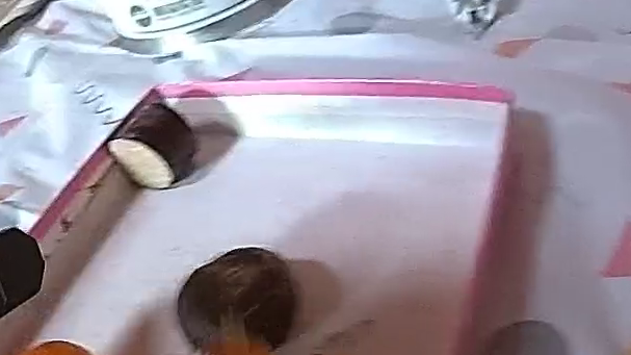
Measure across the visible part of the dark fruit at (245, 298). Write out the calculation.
Actual span ≈ 4.2 cm
Endpoints: (177, 301), (297, 296)
Apparent span = √((297 - 177)² + (301 - 296)²) = 120 px
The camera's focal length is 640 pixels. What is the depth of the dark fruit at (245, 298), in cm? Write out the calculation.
Distance = focal length × actual span / apparent span = 640 × 4.2 / 120 = 22.4 cm
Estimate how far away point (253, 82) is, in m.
0.306
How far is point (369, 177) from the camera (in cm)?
26.9
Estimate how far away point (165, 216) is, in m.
0.301
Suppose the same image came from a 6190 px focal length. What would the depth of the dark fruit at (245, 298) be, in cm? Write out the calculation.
Distance = focal length × actual span / apparent span = 6190 × 4.2 / 120 = 216.7 cm
